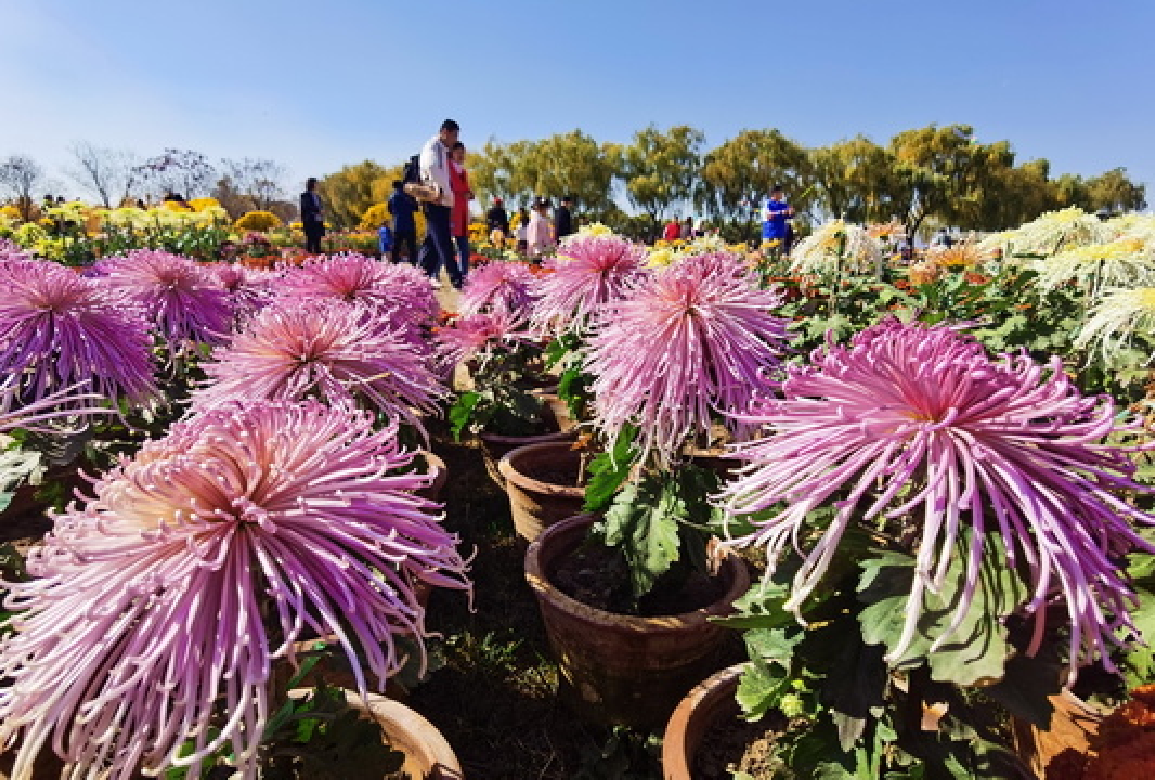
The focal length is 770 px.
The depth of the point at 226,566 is 40.9 centimeters.
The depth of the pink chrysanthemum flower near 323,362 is 65.7 centimeters.
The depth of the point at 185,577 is 39.2 centimeters.
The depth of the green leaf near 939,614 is 41.5 centimeters.
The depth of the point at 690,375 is 69.1 centimeters.
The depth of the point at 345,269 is 91.8 centimeters.
